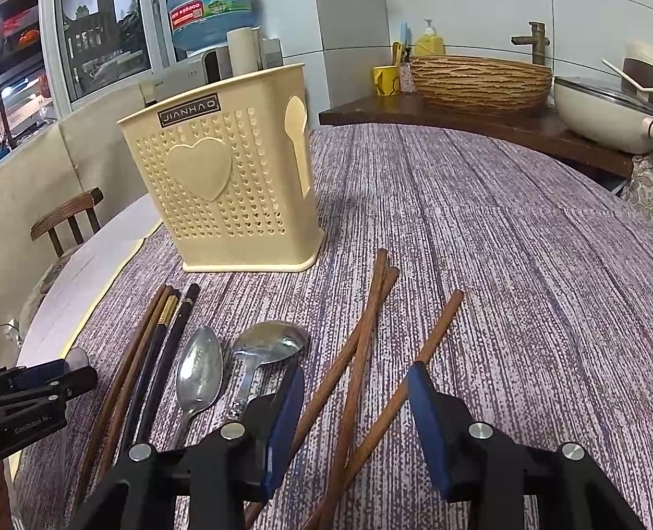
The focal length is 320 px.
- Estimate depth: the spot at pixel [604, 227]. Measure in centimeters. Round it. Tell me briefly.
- The depth is 24 cm.
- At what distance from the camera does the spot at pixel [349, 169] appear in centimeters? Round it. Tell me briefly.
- 41 cm, roughly.
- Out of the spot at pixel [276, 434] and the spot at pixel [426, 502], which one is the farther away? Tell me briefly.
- Looks like the spot at pixel [426, 502].
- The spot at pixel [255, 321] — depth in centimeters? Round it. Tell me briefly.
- Roughly 22 cm.
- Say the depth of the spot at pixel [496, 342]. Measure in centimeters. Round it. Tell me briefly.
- The camera is 17 cm from the spot at pixel [496, 342].
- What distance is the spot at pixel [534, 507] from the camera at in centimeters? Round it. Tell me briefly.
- That's 9 cm.
